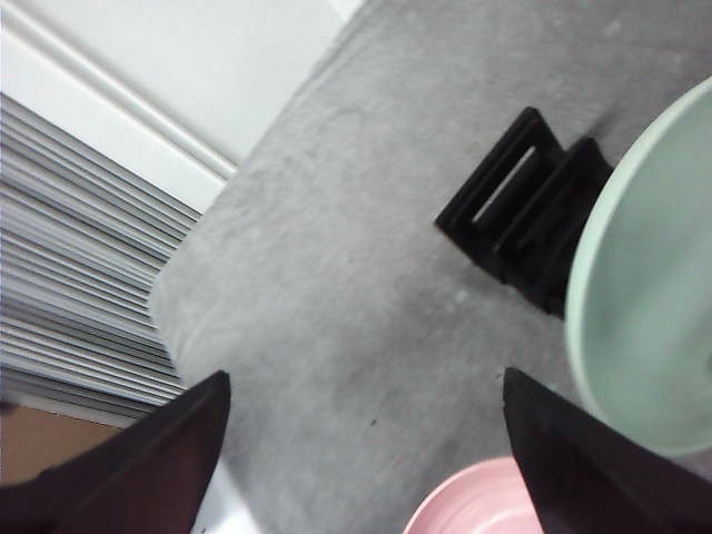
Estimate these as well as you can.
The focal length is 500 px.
Say whether the arm needs to shift left or right to align with the pink plate @ (483, 500).
A: left B: right
Answer: B
Give the along-axis distance from the fingertip plane to the pink plate @ (483, 500).
A: 0.162 m B: 0.084 m
Answer: A
What vertical jog, in the gripper's own frame, puts the fingertips in line with the pink plate @ (483, 500)?
A: down 0.205 m B: up 0.205 m
Answer: A
